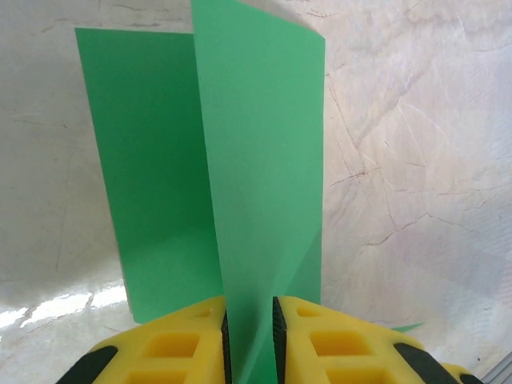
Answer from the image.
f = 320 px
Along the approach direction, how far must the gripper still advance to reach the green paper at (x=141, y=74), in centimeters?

That'd be 3.7 cm.

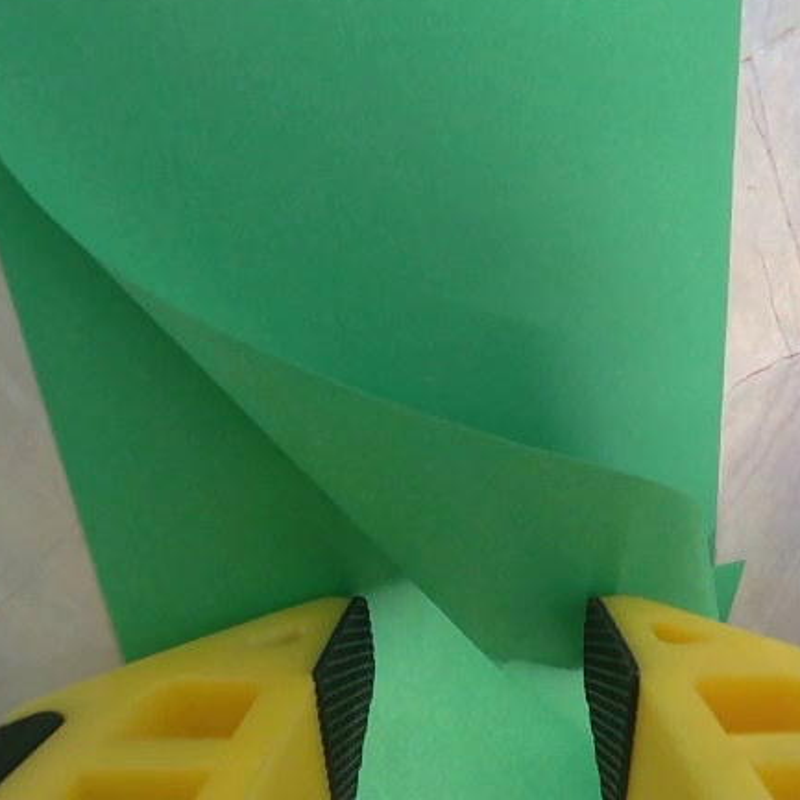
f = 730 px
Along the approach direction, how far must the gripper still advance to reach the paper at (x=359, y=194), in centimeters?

That'd be 1.1 cm.

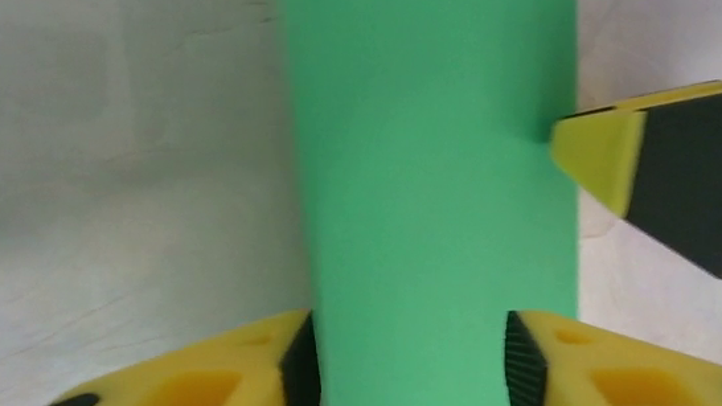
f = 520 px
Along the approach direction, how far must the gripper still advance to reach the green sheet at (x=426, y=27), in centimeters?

That'd be 9.7 cm.

